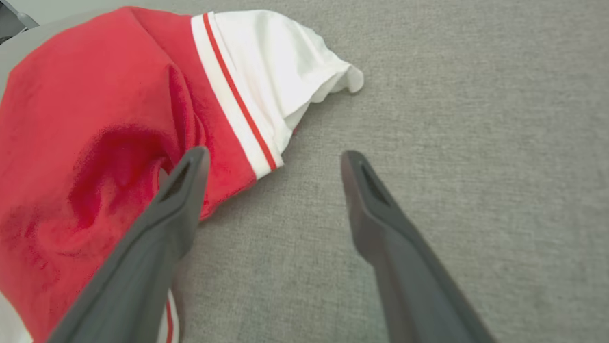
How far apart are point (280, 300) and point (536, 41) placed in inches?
7.90

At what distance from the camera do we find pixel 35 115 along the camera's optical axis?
6.22 inches

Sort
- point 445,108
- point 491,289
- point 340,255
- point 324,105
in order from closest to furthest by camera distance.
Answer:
point 491,289
point 340,255
point 445,108
point 324,105

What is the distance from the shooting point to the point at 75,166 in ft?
0.44

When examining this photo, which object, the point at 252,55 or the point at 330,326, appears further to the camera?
the point at 252,55

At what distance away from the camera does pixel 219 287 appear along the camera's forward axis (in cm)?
17.4

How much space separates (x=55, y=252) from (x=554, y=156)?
22.5 cm

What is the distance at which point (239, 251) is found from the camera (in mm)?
179

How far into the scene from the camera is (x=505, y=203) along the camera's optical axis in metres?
0.16

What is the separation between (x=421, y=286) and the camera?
0.07 m

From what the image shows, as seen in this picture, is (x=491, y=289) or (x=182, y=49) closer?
(x=491, y=289)

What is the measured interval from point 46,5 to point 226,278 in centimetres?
104.5

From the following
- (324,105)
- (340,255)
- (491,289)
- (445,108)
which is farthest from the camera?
(324,105)

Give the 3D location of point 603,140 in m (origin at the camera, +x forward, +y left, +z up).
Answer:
(0.158, -0.137, 0.014)

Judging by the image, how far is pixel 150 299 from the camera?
65mm

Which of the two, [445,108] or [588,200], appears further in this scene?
[445,108]

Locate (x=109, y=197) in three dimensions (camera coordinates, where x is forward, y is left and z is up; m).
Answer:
(0.143, 0.087, -0.012)

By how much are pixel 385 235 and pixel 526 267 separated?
0.10m

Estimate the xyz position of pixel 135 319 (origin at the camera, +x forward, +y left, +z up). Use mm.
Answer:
(60, 30, -27)

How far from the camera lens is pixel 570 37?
0.616 ft

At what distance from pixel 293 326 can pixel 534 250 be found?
4.23 inches

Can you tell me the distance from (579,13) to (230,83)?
20.9 centimetres

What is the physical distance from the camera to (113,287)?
0.06m
